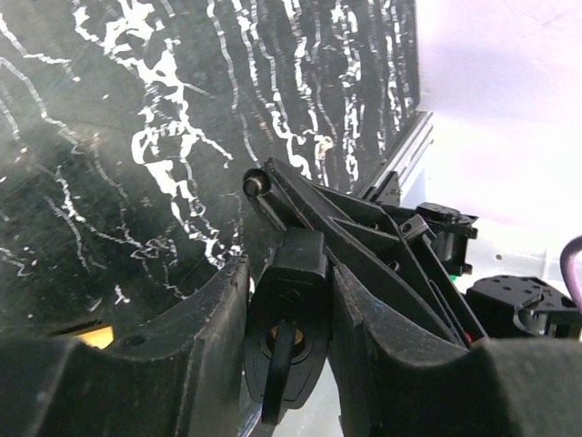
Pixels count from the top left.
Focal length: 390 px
Comparing pixel [323, 352] and pixel [403, 66], the smaller distance from the camera belongs to pixel [323, 352].
Comparing pixel [263, 172] and pixel [232, 76], the smaller distance from the camera belongs to pixel [263, 172].
Comparing pixel [452, 328] and pixel [419, 367], the smaller distance from the camera belongs to pixel [419, 367].
Measured in 3D, the distance from pixel [452, 328] to pixel [419, 367] is 150 mm.
Along the camera's viewing axis, pixel [473, 301] is 278 mm out.
